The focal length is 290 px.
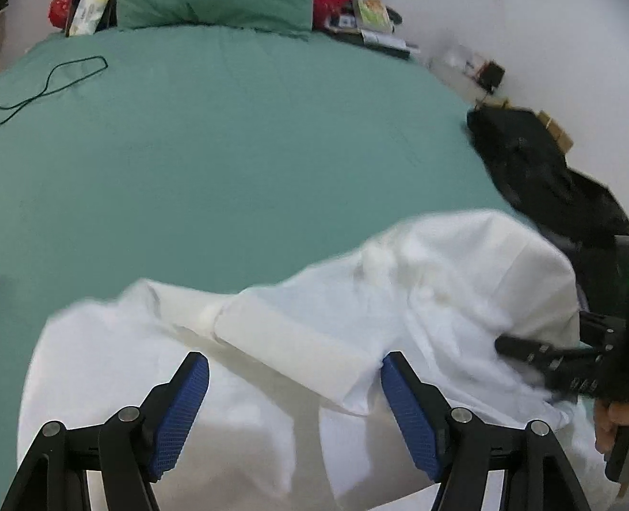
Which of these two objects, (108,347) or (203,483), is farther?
(108,347)

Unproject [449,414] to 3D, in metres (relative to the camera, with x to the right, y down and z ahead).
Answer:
(0.038, 0.043, 0.067)

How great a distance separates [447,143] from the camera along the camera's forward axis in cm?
47.3

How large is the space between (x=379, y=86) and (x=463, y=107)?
1.219ft

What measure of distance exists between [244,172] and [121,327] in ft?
0.571

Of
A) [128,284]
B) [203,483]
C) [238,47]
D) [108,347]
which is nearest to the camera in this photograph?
[203,483]

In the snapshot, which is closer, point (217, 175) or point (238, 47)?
point (217, 175)

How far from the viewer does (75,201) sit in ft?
0.619

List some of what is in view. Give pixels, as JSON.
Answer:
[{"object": "black garment", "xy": [537, 166]}, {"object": "white garment", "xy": [213, 395]}, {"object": "black cable", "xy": [35, 97]}]

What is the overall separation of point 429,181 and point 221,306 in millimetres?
306

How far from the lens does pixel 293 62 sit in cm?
51.7

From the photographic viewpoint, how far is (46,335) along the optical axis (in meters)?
0.120

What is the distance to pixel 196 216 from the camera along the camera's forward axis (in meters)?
0.216

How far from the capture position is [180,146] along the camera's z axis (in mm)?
261

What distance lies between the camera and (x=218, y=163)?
0.259 metres

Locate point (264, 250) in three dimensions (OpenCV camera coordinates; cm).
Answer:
(-3.6, -0.4, 21.5)

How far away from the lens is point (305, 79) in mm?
461

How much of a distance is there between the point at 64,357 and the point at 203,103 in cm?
32.8
